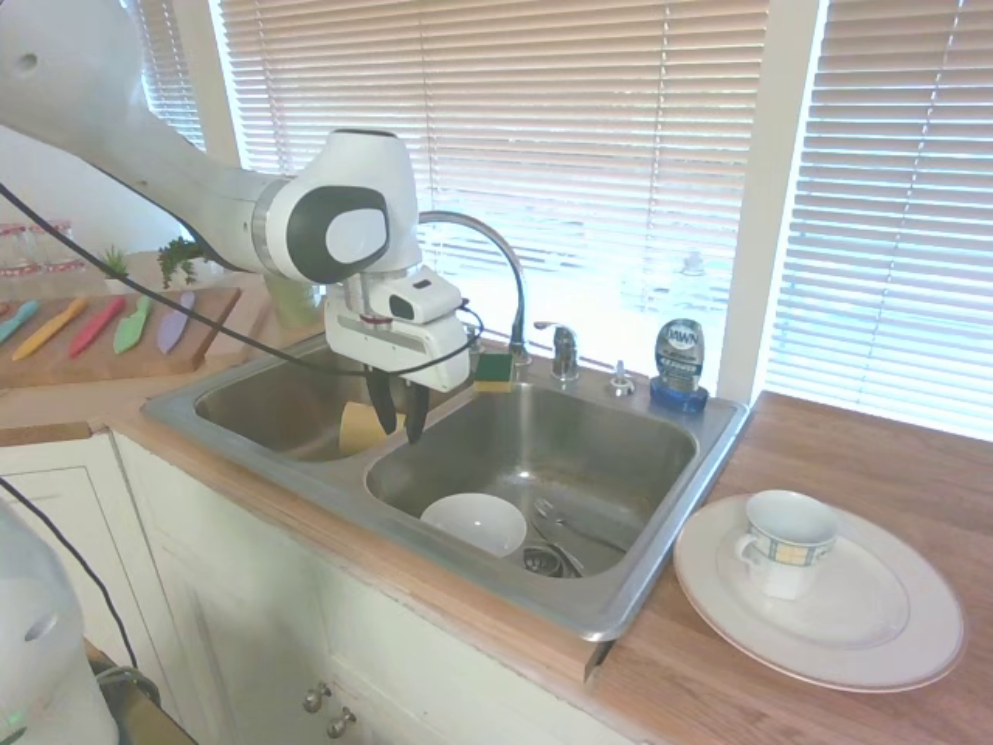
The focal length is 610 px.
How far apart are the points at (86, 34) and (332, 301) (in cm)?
38.3
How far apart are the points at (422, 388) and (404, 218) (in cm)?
19.1
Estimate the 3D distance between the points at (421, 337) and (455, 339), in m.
0.036
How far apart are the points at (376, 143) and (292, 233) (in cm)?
12.4
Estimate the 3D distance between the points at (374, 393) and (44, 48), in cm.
46.3
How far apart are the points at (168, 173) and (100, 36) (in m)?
0.176
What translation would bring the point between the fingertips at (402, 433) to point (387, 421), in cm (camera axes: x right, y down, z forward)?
-2.0, -1.5, 0.5
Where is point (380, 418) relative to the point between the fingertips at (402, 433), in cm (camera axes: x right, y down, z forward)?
-2.6, -1.9, -0.3
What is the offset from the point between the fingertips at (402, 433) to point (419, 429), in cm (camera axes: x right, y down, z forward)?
2.4, -0.8, -2.9
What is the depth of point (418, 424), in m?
0.712
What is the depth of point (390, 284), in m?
0.617
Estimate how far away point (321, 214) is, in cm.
51.0
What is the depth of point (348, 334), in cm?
70.9
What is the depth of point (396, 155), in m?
0.578
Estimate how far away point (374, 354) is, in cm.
69.0
